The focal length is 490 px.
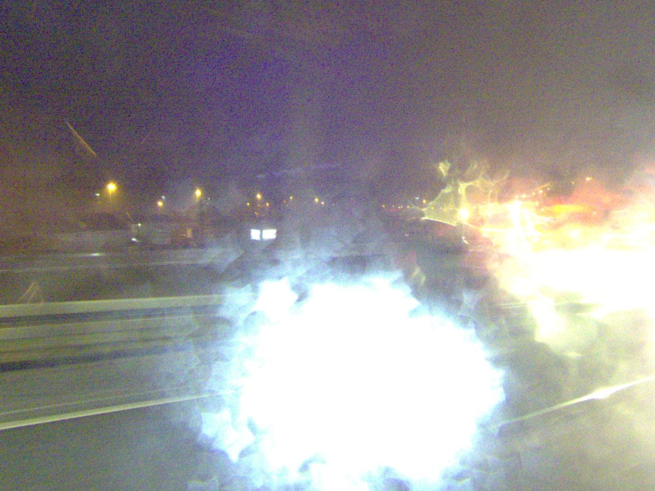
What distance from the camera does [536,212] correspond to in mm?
23759

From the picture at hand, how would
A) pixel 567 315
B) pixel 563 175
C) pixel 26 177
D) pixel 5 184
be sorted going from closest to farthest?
1. pixel 567 315
2. pixel 26 177
3. pixel 5 184
4. pixel 563 175

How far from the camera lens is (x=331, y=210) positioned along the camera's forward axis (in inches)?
683

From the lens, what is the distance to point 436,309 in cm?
386

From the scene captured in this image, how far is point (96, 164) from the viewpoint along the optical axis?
1142 cm

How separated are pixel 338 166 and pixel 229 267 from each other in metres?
8.62

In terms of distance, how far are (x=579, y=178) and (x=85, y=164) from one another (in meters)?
19.1

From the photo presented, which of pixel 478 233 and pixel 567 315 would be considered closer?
pixel 567 315

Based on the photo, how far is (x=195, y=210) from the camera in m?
17.7

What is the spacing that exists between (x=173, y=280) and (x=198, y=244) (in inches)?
85.1

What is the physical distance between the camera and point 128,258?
1079 cm

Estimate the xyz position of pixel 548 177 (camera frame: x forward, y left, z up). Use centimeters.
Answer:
(2250, -1007, 299)

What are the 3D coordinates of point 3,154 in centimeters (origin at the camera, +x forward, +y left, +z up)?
(1049, 702, 189)

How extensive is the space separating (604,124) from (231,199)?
1266 centimetres

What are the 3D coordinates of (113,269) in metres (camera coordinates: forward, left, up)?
(9.17, 4.01, -0.43)

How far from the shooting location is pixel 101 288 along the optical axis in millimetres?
8505

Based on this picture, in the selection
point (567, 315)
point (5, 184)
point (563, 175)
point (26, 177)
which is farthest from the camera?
point (563, 175)

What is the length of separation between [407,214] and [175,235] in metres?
5.14

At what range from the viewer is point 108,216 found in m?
9.32

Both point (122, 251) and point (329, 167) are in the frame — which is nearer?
point (122, 251)

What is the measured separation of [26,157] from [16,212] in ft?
6.82

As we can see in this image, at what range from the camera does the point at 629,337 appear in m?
4.22
